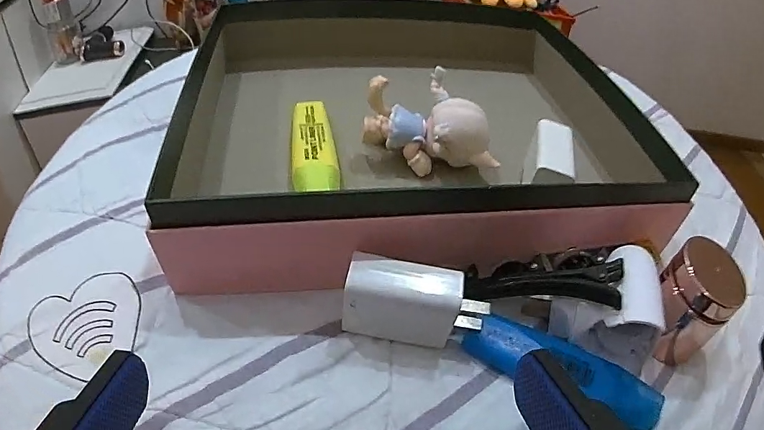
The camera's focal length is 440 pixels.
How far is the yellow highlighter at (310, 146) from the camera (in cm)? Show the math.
True span ≈ 2.7 cm
Opposite edges: (290, 148), (335, 145)
Span in pixels = √((335 - 290)² + (148 - 145)²) = 45 px
Depth = focal length × true span / span in pixels = 440 × 2.7 / 45 = 26.4 cm
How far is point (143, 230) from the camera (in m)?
0.23
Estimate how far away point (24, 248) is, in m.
0.22
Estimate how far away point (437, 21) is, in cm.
34.3
